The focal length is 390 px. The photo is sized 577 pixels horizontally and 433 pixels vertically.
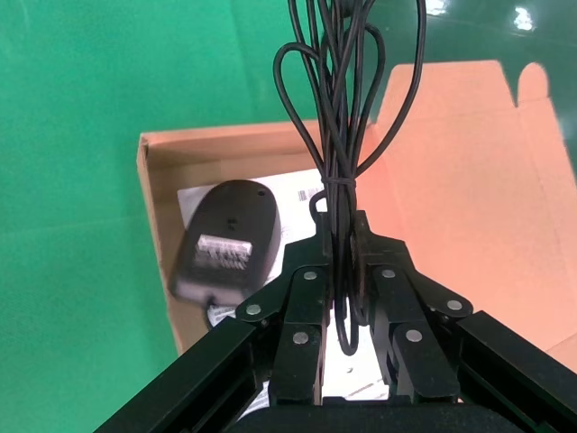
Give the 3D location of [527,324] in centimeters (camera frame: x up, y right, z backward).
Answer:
(-9.7, 21.6, -33.7)

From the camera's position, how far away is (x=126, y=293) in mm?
262

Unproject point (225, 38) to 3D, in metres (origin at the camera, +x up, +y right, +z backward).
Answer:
(0.150, -0.052, -0.337)

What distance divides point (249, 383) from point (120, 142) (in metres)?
0.235

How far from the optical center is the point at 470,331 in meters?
0.089

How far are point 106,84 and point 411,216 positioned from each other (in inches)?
9.72

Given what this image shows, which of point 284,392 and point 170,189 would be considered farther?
point 170,189

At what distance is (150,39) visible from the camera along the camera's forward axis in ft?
1.015

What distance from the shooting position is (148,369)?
0.257 meters

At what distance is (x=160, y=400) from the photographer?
0.075 metres

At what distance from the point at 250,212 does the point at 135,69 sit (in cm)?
13.9

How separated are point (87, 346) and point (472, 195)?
1.043 ft

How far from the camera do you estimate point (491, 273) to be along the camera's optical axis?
1.082 ft

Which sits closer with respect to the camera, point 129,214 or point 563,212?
point 129,214

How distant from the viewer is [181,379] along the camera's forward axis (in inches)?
3.16

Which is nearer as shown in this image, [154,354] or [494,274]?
[154,354]

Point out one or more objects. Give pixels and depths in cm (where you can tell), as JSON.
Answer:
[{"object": "mouse", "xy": [226, 240]}, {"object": "box", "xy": [158, 232], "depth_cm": 26.6}]

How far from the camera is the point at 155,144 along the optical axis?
0.248 meters
